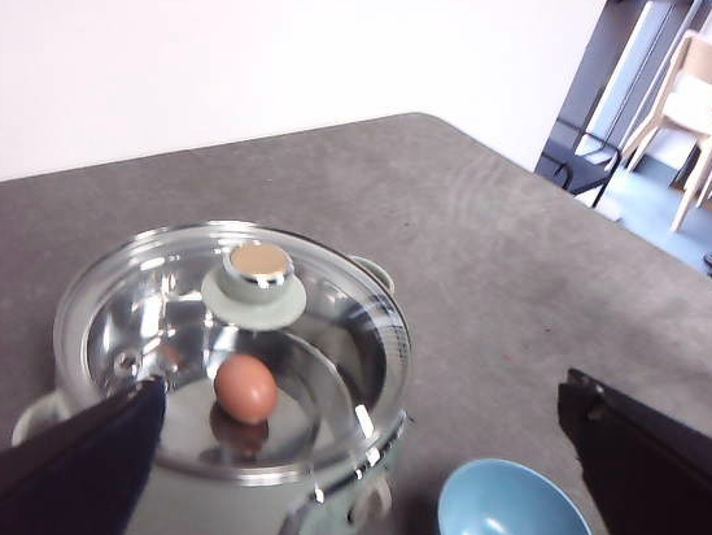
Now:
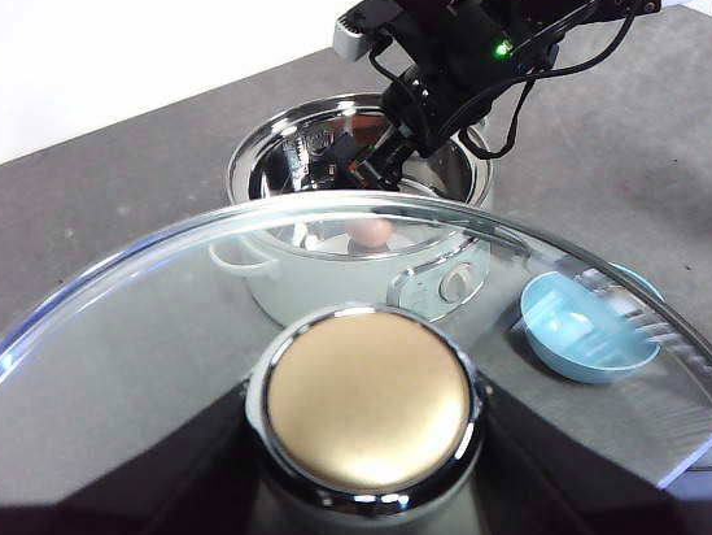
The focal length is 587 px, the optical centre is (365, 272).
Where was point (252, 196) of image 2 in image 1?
[89, 359]
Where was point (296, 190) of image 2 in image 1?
[147, 340]
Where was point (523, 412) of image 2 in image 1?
on the gripper
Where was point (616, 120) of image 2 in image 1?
[489, 279]
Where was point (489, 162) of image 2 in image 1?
[402, 338]
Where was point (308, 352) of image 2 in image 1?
moved
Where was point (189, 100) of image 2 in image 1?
out of view
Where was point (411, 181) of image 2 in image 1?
[295, 338]
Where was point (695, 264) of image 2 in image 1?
hidden
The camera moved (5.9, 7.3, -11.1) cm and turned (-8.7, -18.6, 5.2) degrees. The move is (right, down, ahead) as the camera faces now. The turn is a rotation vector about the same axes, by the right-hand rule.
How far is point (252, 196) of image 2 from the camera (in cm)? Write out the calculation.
Match in image 1: (89, 359)
Lens distortion: small
Corrected for the turn = (89, 359) rotated by (8.7, 18.6, -5.2) degrees = (303, 279)
Parallax in y = 279 - 196 = 83 px
Pixels from centre = 279 - 272 = 7 px
Depth = (focal length * move down - pixels from centre * move ahead) / parallax = (587 * 7.3 - 7 * (-11.1)) / 83 = (4285.1 - (-77.7)) / 83 = 4362.8 / 83 = 52.6 cm
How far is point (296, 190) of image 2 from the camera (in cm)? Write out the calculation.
Match in image 1: (147, 340)
Lens distortion: small
Corrected for the turn = (147, 340) rotated by (8.7, 18.6, -5.2) degrees = (350, 258)
Parallax in y = 258 - 190 = 68 px
Pixels from centre = 258 - 272 = -14 px
Depth = (focal length * move down - pixels from centre * move ahead) / parallax = (587 * 7.3 - (-14) * (-11.1)) / 68 = (4285.1 - 155.4) / 68 = 4129.7 / 68 = 60.7 cm
